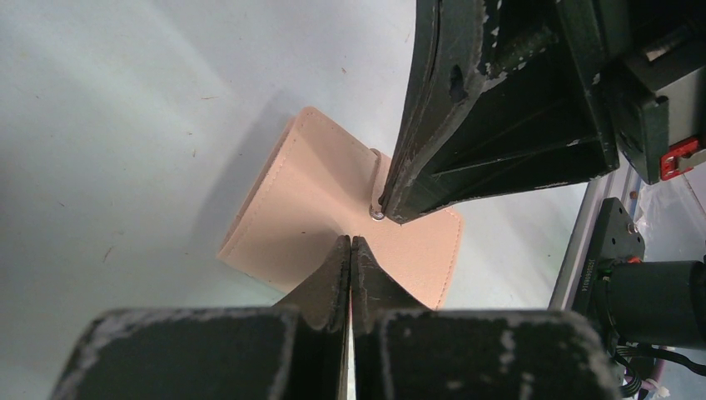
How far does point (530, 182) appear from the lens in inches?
4.80

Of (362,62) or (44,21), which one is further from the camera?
(362,62)

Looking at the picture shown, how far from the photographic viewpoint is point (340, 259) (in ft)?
0.37

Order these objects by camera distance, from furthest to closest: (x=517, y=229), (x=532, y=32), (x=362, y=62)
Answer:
(x=517, y=229), (x=362, y=62), (x=532, y=32)

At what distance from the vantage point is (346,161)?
6.19 inches

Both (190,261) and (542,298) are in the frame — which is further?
(542,298)

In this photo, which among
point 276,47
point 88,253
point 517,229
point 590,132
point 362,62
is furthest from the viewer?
point 517,229

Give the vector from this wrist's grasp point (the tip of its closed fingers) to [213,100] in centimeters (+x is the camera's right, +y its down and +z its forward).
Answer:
(-6.0, -6.2, 0.7)

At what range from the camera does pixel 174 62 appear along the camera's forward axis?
0.15m

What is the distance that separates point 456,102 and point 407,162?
0.119 feet

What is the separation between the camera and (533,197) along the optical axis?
0.28m

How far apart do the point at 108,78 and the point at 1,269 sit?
0.244ft

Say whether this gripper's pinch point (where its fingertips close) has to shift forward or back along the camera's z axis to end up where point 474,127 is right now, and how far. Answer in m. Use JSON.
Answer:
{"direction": "back", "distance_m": 0.044}

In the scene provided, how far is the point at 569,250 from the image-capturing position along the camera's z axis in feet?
0.97

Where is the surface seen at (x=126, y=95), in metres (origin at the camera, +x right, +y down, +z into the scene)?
(-0.089, -0.041, 0.138)

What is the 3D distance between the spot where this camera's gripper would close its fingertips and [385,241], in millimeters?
19

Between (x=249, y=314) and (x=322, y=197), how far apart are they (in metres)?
0.12

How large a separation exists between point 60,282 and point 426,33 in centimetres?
13.8

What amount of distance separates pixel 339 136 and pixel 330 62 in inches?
2.40

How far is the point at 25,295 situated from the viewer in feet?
0.37

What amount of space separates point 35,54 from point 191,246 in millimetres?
85

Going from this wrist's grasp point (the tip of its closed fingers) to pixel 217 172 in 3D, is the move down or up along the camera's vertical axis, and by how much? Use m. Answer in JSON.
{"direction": "up", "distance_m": 0.030}

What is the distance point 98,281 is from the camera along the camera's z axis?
12.2cm

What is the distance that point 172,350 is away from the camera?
0.03 m

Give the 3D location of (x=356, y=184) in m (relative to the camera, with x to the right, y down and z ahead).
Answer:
(0.001, -0.007, 0.158)

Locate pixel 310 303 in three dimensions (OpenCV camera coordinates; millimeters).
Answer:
(-10, 23, 79)

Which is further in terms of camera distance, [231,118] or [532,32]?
[231,118]
